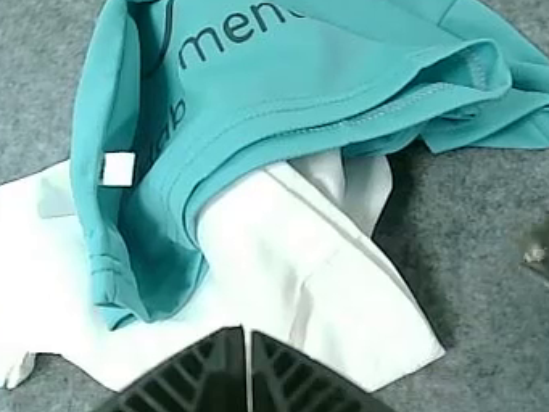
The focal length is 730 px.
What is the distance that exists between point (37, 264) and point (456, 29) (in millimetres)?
227

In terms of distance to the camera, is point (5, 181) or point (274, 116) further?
point (5, 181)

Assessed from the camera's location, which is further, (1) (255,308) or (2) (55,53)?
(2) (55,53)

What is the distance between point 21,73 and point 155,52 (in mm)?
126

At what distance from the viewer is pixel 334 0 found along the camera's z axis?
1.092 feet

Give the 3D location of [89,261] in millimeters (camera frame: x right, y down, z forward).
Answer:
(-70, 21, 275)

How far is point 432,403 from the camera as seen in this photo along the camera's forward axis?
30.3cm

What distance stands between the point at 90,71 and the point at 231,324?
0.120m

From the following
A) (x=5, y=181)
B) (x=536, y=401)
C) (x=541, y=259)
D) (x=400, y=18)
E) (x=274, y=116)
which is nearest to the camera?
(x=541, y=259)

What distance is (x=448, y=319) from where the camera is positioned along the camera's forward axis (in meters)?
0.314

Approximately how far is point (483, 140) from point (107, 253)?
0.177 meters

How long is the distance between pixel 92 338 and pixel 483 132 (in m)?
0.193

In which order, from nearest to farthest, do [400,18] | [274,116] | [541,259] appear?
[541,259] → [274,116] → [400,18]

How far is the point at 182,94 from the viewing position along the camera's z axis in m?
0.320

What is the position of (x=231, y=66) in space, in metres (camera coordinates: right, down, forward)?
(-0.018, -0.056, 0.295)

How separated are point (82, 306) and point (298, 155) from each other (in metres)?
0.124

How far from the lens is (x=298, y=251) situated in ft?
0.911

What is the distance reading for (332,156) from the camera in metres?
0.278

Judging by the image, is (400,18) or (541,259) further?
(400,18)

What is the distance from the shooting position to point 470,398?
0.300 m

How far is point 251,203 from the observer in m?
0.268

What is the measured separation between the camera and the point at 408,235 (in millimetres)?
333

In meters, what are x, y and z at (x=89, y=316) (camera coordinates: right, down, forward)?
(-0.081, 0.048, 0.316)
